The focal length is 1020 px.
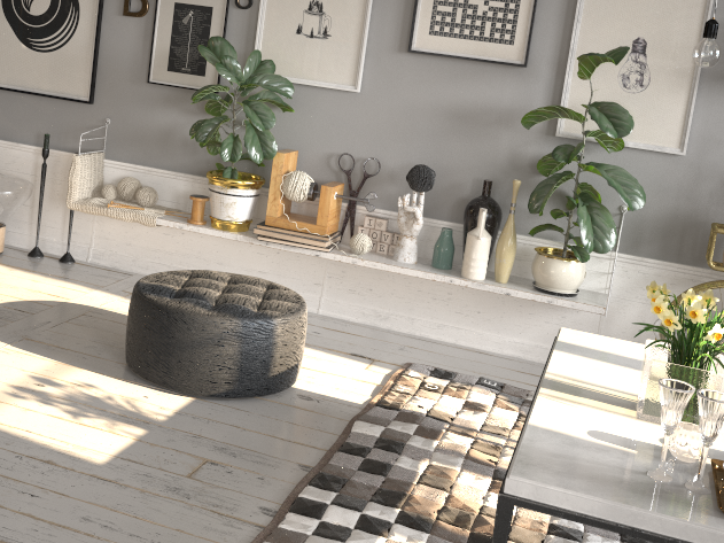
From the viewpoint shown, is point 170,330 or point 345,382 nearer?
point 170,330

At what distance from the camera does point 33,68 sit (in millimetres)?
5502

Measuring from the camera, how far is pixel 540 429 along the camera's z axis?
2675 mm

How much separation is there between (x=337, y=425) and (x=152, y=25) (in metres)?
2.58

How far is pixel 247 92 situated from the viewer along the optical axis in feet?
16.0

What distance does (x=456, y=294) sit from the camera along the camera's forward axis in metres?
5.11

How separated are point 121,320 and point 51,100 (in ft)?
5.18

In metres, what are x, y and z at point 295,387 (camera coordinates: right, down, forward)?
(-0.27, 0.47, 4.19)

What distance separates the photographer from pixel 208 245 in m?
5.43

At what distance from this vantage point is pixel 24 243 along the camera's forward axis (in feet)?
18.8

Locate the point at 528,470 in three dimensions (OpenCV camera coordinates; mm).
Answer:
(377, 449, 2410)

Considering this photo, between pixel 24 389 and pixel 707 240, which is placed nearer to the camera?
pixel 24 389

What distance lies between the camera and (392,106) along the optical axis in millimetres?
5025

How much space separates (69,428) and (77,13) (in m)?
2.78

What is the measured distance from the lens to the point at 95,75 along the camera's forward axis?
542cm

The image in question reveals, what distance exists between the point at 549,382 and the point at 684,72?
2.18 meters

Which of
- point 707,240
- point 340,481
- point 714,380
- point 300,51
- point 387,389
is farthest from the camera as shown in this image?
point 300,51

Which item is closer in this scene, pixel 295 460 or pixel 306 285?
pixel 295 460

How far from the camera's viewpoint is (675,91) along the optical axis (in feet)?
15.2

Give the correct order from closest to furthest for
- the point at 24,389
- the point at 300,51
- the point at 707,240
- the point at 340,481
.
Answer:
the point at 340,481 < the point at 24,389 < the point at 707,240 < the point at 300,51

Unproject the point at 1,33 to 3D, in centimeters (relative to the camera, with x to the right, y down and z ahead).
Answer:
(-204, -134, 552)

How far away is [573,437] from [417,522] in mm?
704

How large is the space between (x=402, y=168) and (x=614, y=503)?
296 cm
